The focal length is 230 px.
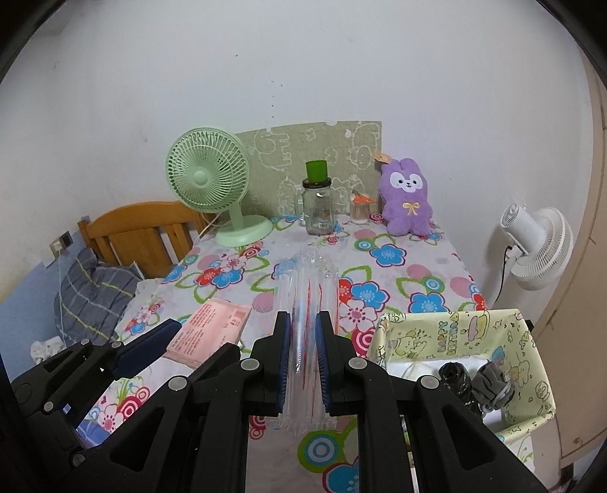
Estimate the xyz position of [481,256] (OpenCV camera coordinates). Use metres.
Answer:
(0.686, -0.014, 0.699)

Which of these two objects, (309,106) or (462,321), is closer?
(462,321)

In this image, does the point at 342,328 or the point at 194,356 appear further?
the point at 342,328

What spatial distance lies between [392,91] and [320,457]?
0.767m

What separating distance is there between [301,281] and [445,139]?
0.670 metres

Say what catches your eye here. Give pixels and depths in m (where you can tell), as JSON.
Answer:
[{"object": "yellow cartoon-print box", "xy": [455, 334], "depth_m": 0.223}, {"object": "white fan", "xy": [538, 247]}, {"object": "clear air-column cushion", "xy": [307, 276]}]

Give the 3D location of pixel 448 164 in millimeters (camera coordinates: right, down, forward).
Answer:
(440, -287, 559)

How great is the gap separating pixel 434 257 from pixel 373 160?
12.78 inches

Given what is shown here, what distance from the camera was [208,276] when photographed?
1.661 feet

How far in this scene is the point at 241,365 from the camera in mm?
78

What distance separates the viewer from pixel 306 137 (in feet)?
1.961

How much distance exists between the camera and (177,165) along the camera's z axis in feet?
1.493

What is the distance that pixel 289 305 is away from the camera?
0.132m

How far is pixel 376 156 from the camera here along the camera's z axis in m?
0.584

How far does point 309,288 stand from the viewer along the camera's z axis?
0.461ft

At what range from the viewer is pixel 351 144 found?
589 millimetres

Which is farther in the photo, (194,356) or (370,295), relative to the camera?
(370,295)

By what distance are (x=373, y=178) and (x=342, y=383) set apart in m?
0.658
